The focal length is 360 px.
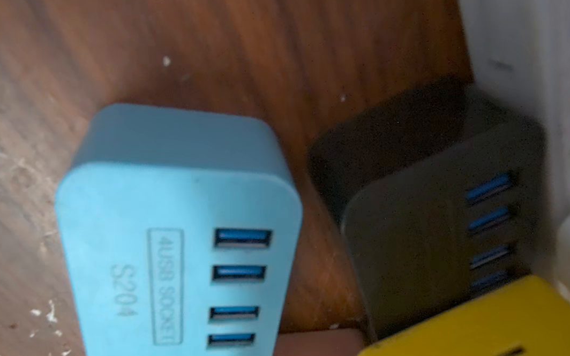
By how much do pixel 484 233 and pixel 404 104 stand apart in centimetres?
3.8

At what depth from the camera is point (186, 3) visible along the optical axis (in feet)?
0.276

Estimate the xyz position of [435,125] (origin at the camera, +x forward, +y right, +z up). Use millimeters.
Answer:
(89, 36, 11)

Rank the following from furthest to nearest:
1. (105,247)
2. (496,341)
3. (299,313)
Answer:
(299,313)
(496,341)
(105,247)

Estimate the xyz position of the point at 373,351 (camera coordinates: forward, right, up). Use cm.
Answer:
(9.8, 2.5, -4.6)

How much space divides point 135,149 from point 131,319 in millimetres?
38

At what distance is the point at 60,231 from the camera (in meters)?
0.068

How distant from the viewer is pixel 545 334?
8.9 centimetres

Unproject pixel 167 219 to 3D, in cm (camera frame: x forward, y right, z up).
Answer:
(7.2, -2.4, -0.8)

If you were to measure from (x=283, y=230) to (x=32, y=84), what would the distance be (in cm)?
6.6

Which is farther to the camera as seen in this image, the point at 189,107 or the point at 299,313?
the point at 299,313

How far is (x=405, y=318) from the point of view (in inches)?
4.08

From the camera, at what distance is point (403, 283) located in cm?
9.7

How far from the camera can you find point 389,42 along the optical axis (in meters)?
0.098

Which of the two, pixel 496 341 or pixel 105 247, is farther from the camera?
pixel 496 341

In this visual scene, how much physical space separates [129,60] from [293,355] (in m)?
0.105

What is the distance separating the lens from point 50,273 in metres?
0.109

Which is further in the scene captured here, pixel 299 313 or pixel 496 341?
pixel 299 313

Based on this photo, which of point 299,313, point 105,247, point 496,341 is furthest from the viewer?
point 299,313

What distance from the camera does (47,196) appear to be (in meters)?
0.097

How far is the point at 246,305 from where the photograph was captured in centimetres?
8.7

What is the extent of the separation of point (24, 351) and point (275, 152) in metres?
0.120

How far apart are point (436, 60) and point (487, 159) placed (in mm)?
31
